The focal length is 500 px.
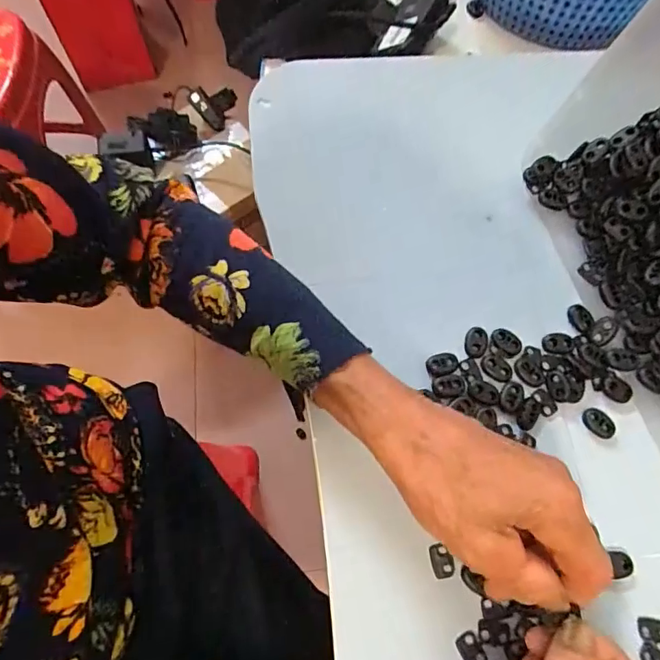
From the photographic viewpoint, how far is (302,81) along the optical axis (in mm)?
415

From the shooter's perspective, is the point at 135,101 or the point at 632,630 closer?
the point at 632,630

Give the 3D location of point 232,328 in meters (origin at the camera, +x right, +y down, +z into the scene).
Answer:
(-0.058, -0.001, 0.295)

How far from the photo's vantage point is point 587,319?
35.3 cm

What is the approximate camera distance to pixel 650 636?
0.292 meters

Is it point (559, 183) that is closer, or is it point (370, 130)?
point (559, 183)

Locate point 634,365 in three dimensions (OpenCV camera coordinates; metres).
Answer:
(0.206, 0.024, 0.338)

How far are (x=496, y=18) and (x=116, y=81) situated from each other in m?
1.143

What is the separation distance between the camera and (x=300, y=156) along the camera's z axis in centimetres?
48.2

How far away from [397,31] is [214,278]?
1.164 feet

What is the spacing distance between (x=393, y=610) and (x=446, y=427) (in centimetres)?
13.5

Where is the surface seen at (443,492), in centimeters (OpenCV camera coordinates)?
(5.1, 7.3, 22.5)

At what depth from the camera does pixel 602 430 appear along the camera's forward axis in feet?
1.084

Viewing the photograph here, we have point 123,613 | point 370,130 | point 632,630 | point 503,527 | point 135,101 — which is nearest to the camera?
point 503,527

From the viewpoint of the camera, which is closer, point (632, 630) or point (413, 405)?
point (413, 405)

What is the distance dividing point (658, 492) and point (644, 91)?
266 mm

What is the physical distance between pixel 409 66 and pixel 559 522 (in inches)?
14.56

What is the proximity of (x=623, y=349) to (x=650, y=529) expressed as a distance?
115 mm

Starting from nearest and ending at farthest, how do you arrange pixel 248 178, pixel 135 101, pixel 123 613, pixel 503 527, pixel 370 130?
1. pixel 503 527
2. pixel 123 613
3. pixel 370 130
4. pixel 248 178
5. pixel 135 101

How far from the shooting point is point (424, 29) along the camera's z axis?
490 millimetres

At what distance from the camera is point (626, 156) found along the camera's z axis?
0.361 metres

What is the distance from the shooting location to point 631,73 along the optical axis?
0.321m

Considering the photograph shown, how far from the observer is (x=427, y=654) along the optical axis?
0.943 ft
